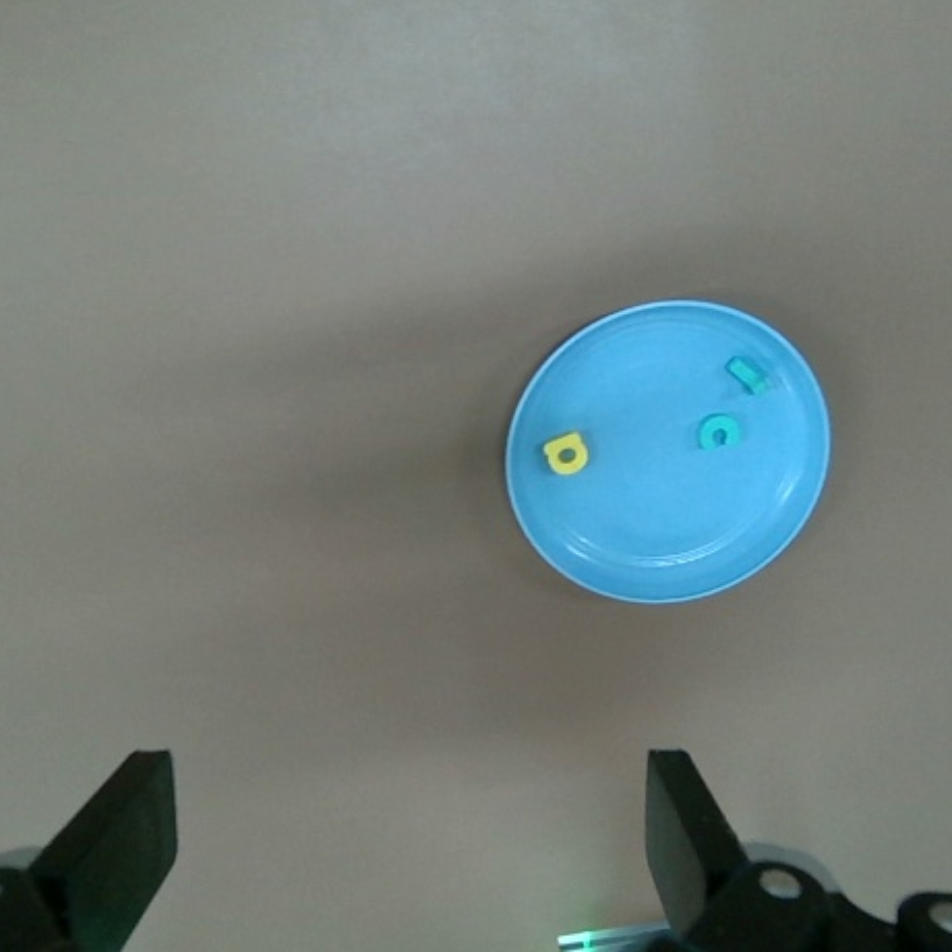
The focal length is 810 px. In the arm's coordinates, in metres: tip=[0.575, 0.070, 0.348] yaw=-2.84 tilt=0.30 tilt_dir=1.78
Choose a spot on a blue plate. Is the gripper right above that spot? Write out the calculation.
Blue plate: pixel (655, 518)
Going straight down, the gripper lands at: (460, 349)
Error right in the image ≈ 0.124 m
Error up in the image ≈ -0.113 m
Image right, in the arm's axes = (cos(yaw), sin(yaw)) = (cos(-2.84), sin(-2.84)) = (-0.955, -0.297)
Image up, in the arm's axes = (-sin(yaw), cos(yaw)) = (0.297, -0.955)
Move = error right × image right + error up × image up = 0.124 × (-0.955, -0.297) + (-0.113) × (0.297, -0.955) = (-0.152, 0.071) m
Goal = tip + move = (0.575, 0.070) + (-0.152, 0.071) = (0.423, 0.141) m
Distance to move = √((-0.152)² + 0.071²) = 0.168 m
Lined up (within 0.02 m)? 0.168 ≥ 0.02, so no
